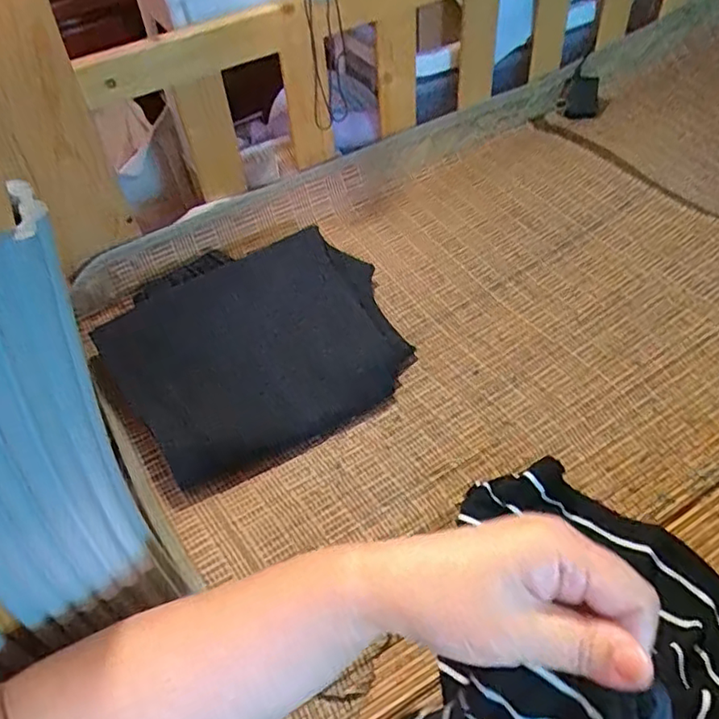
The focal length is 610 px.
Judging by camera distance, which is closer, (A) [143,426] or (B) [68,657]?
(B) [68,657]

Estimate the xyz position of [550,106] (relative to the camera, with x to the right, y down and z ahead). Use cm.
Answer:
(29.9, -39.5, 95.1)

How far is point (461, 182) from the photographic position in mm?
870

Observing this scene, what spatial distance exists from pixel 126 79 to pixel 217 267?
213 mm

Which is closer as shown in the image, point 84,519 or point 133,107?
point 84,519

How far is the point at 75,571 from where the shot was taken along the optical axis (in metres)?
0.307

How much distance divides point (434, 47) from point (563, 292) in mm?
389

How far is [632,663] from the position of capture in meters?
0.219

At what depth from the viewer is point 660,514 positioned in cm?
54.2

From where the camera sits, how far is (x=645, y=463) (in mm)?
574

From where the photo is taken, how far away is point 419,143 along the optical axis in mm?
872

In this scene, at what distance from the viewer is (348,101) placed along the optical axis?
807 millimetres

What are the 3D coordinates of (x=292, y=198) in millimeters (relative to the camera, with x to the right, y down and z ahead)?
(-90, -215, 815)

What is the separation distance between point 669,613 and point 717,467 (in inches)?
6.35

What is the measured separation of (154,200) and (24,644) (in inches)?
27.51

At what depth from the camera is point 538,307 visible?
715mm

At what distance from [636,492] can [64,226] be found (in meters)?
0.676

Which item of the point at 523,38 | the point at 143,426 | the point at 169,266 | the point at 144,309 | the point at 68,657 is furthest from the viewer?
the point at 523,38

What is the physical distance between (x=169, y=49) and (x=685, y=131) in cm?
75.6

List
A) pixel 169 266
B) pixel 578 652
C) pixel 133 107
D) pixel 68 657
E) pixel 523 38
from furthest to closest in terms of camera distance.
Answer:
pixel 133 107 > pixel 523 38 > pixel 169 266 > pixel 68 657 > pixel 578 652

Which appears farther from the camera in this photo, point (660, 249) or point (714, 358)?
point (660, 249)

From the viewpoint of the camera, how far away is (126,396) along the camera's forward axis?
621 millimetres

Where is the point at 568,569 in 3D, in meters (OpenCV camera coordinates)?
(0.080, 0.080, 0.233)
